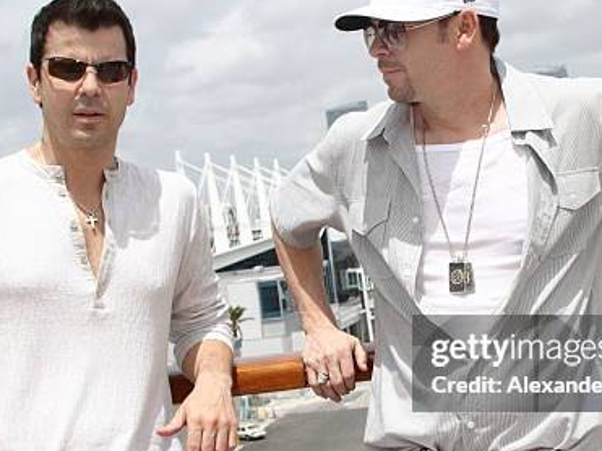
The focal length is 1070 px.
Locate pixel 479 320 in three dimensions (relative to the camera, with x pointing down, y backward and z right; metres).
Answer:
(0.16, -1.75, 0.30)

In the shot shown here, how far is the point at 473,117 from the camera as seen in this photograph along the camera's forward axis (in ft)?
5.99

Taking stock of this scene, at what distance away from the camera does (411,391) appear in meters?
1.79

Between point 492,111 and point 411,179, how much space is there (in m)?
0.18

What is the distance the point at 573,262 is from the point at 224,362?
0.65 metres

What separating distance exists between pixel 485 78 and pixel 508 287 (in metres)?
0.36

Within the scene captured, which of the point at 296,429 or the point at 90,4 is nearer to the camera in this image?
the point at 90,4

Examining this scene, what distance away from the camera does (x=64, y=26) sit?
1.80m

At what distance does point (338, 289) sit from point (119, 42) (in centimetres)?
4321

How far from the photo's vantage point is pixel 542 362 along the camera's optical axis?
1.75 metres

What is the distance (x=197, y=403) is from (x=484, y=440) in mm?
493

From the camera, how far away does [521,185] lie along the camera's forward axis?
1.76m

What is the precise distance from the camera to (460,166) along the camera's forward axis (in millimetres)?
1797

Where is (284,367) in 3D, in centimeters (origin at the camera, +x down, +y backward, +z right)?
(28, -208, -3)

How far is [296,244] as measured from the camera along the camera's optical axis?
2016mm

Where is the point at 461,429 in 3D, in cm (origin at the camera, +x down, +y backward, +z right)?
(34, -174, 26)

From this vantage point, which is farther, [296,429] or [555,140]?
[296,429]

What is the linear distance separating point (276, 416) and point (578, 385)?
42409 millimetres

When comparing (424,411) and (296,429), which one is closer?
(424,411)

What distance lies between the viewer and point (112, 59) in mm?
1814

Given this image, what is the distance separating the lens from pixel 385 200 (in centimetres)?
183
